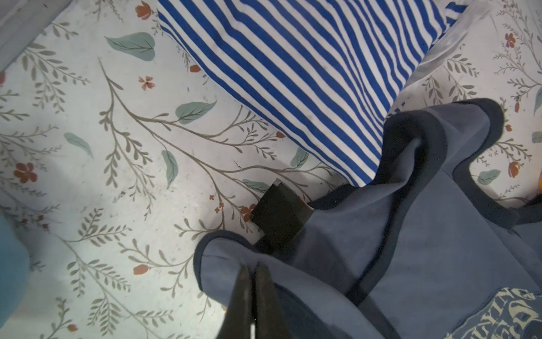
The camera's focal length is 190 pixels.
Prompt: Determine whether the surface at [198, 319] is positioned at a distance of less than 20 centimeters from the camera.
Response: yes

Prompt: distance camera the surface at [457, 60]
Response: approximately 18.1 centimeters

Prompt: What's the straight distance from the surface at [457, 60] over to the surface at [314, 151]?
Response: approximately 17.5 centimeters

Prompt: Could you check if the surface at [196, 163] is closer to the camera than 9 centimeters?
Response: no

Prompt: distance from the surface at [171, 314] to the surface at [198, 319]?
Response: approximately 2.1 centimeters

Prompt: Estimate the distance between the camera and the surface at [298, 37].
Response: approximately 11.8 centimeters

